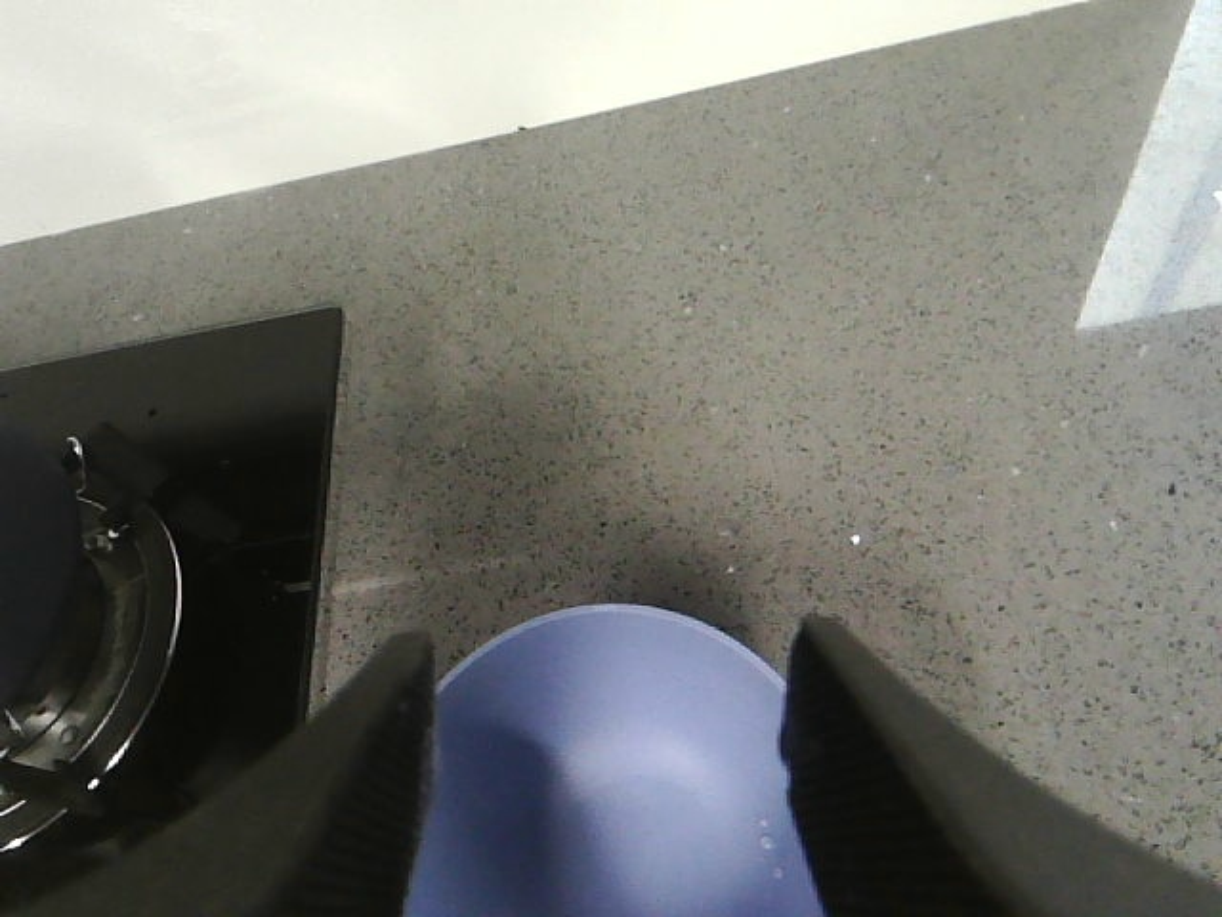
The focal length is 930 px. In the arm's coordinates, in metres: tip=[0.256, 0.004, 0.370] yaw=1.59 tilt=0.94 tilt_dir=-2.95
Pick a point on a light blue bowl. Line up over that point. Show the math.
Light blue bowl: pixel (613, 774)
Where the gripper would land: (791, 891)
Offset right in the picture ≈ -0.060 m
Offset up in the picture ≈ 0.043 m
Picture right, in the arm's axes = (cos(yaw), sin(yaw)) = (cos(1.59), sin(1.59)) = (-0.019, 1.000)
Picture up, in the arm's axes = (-sin(yaw), cos(yaw)) = (-1.000, -0.019)
Move = offset right × picture right + offset up × picture up = -0.060 × (-0.019, 1.000) + 0.043 × (-1.000, -0.019) = (-0.042, -0.061) m
Goal = tip + move = (0.256, 0.004) + (-0.042, -0.061) = (0.214, -0.057) m
Length of the move = √((-0.042)² + (-0.061)²) = 0.074 m
Already lined up (within 0.02 m)? 0.074 ≥ 0.02, so no
